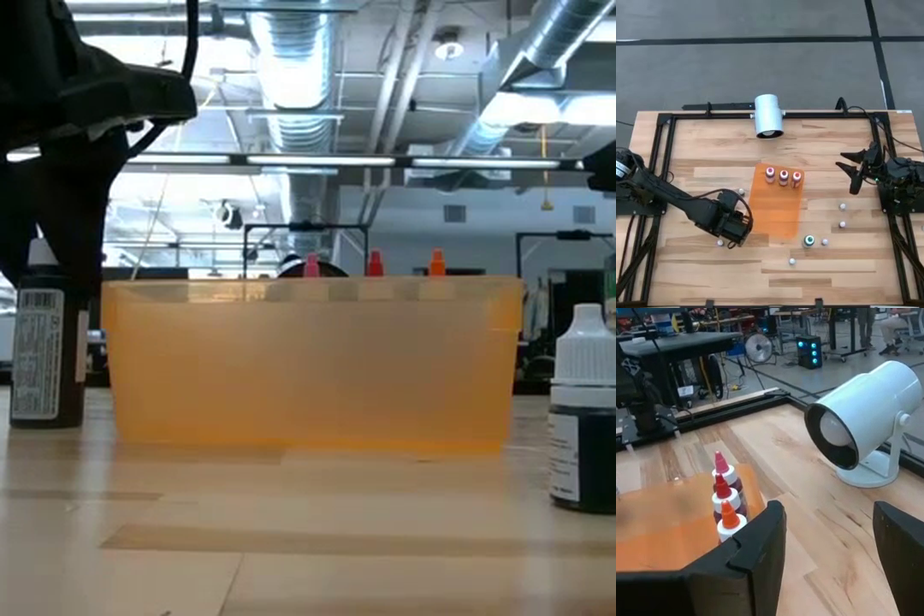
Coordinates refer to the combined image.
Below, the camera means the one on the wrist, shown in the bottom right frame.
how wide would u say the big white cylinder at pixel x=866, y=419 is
16.7 cm
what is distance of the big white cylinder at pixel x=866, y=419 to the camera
35.6 cm
